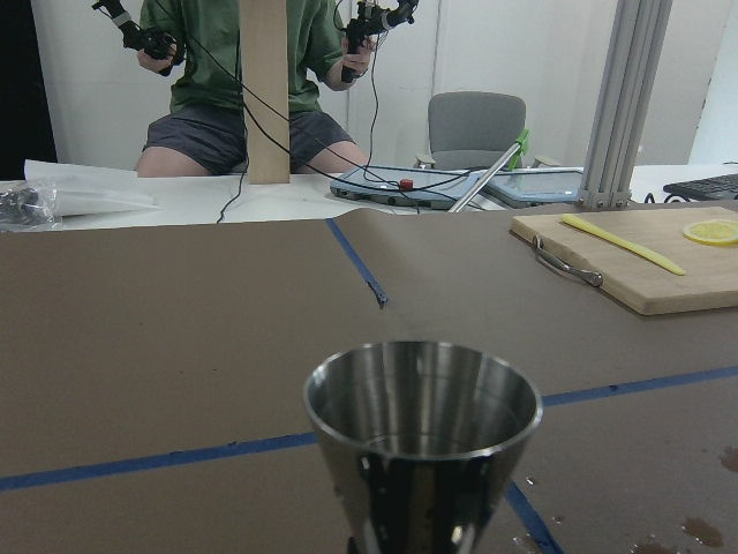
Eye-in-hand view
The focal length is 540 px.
Operator: Which is the far one, the spot at column 379, row 233 or the spot at column 149, row 327?
Robot: The spot at column 379, row 233.
Operator: Depth estimate for the spot at column 186, row 169, please.
Robot: 1353 mm.
Operator: How much distance separates the camera from the spot at column 134, row 410?
Robot: 322 mm.
Operator: I'm wondering how far the spot at column 134, row 410 is from the spot at column 186, row 169.
Robot: 1137 mm.
Operator: Who's farther from the camera here, the spot at column 248, row 465 or the spot at column 497, row 341?
Robot: The spot at column 497, row 341.
